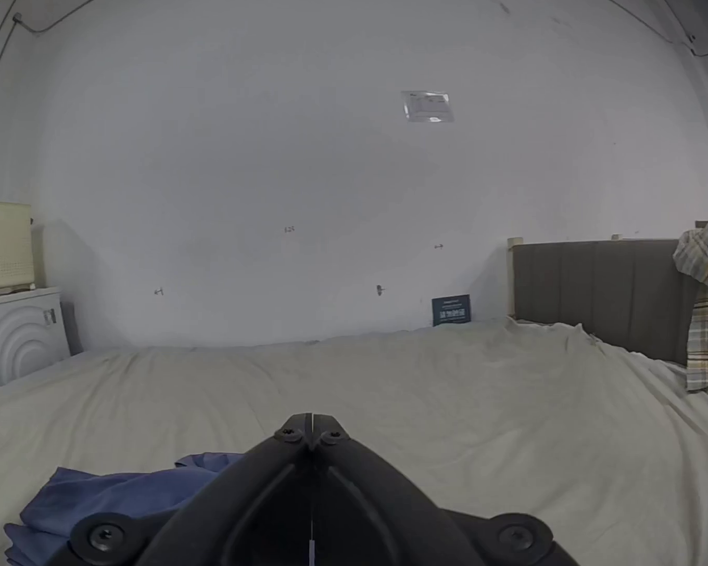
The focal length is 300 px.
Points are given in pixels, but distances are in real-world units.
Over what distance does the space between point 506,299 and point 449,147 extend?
2.367 feet

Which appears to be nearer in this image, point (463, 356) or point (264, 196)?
point (463, 356)

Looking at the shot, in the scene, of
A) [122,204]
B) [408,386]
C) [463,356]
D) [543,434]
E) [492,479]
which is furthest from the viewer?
[122,204]

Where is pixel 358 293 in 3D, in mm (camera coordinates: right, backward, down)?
(21, -1203, 41)

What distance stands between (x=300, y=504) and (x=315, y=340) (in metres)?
1.086

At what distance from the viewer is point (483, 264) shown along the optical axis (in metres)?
1.238

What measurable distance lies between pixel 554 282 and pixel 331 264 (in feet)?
2.743

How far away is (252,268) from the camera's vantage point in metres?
1.160

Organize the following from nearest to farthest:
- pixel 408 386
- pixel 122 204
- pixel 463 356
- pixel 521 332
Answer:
pixel 408 386, pixel 463 356, pixel 521 332, pixel 122 204

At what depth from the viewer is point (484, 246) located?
1.233m

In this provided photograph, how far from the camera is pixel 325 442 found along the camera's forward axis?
3.41 inches

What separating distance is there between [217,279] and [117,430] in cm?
80.0

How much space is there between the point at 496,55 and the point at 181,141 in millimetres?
1668

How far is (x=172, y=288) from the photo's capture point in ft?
3.729

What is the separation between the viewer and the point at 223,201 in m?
1.127

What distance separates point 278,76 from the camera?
109.8 cm

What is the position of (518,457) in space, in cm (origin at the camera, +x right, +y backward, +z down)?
(25.9, -35.9, 25.8)

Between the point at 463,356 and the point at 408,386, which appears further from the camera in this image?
the point at 463,356

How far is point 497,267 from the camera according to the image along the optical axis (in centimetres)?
124.3

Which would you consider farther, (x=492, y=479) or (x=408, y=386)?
(x=408, y=386)

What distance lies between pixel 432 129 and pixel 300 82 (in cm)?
61.8

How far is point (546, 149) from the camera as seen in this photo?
1.229 metres

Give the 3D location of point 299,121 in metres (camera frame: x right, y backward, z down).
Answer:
(-0.214, -1.128, -0.690)
